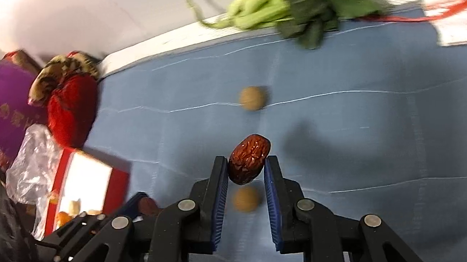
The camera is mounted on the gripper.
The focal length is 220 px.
(1) If the photo were read like a map with north at the top, which of the red date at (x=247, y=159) or the brown round fruit at (x=252, y=97) would be further south?
Solution: The red date.
(2) To bring the camera into contact with one of the red date or the brown round fruit at (x=252, y=97), which needs less travel?
Solution: The red date.
(3) To crop the brown round fruit at (x=252, y=97) out of the photo while keeping the red date, which edge should you trim from: bottom or top?
Solution: Top.
(4) If the camera faces along -z, as in OpenGL, which would have the larger z coordinate, the red date or the brown round fruit at (x=252, y=97)?
Solution: The red date.
